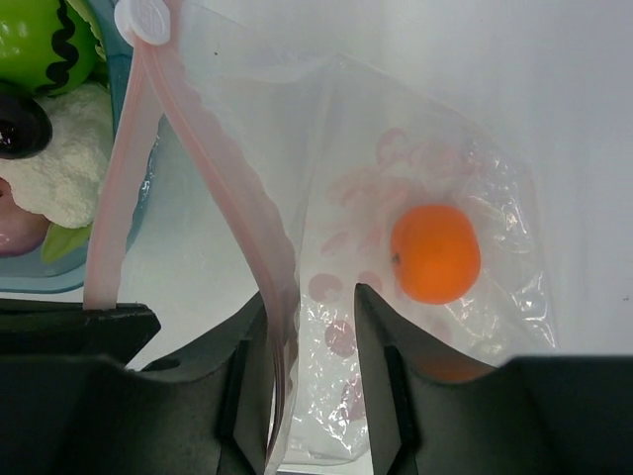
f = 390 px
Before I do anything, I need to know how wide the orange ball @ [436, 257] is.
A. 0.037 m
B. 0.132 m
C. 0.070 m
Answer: C. 0.070 m
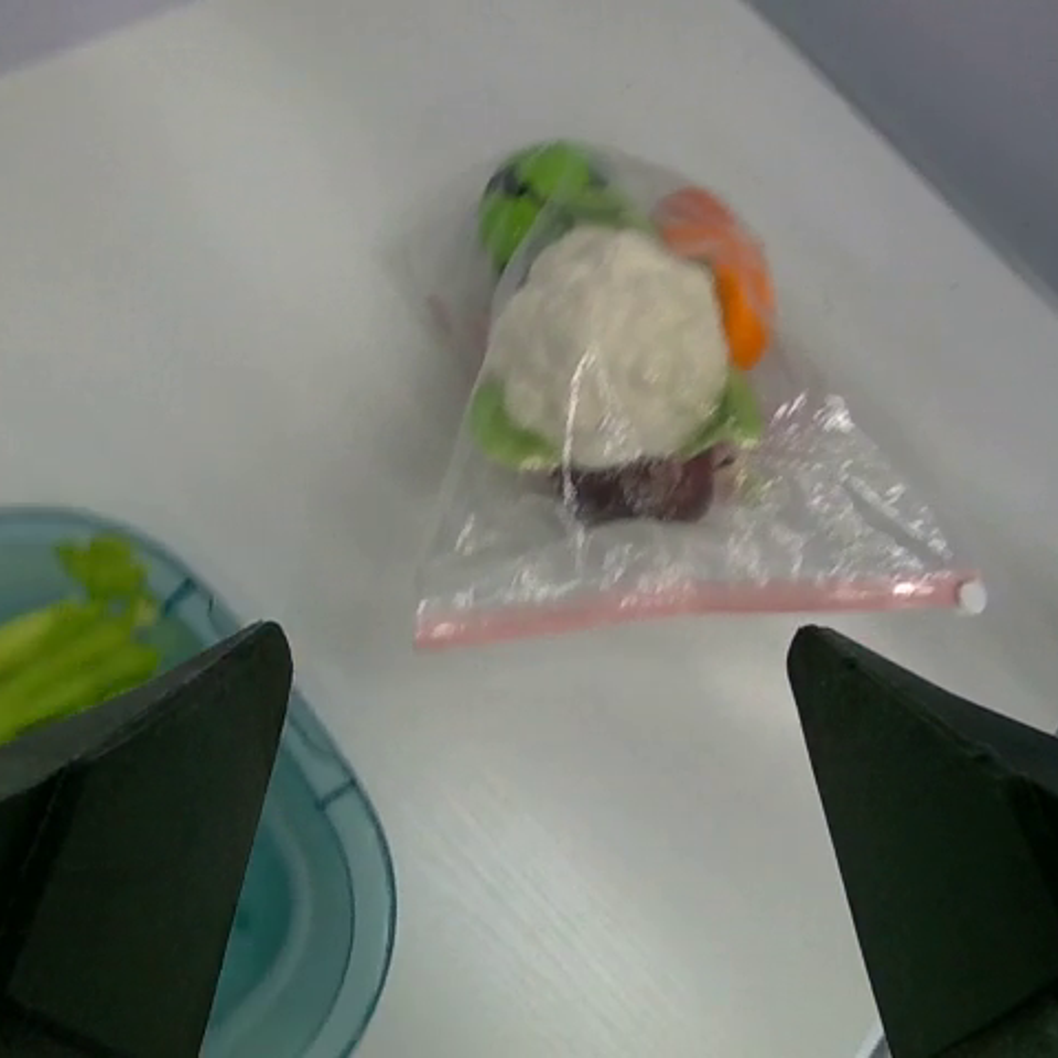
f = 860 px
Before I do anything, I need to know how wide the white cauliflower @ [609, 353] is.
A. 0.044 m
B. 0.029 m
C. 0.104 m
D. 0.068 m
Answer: C. 0.104 m
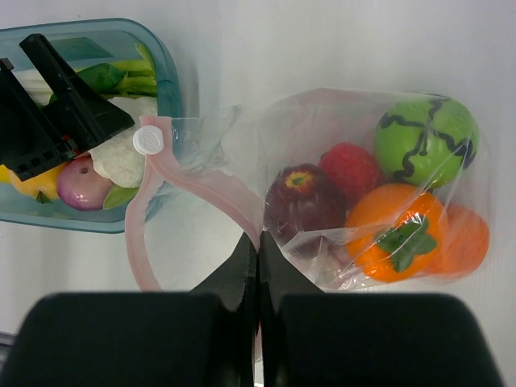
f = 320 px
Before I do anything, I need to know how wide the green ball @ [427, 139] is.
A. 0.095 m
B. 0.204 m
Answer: A. 0.095 m
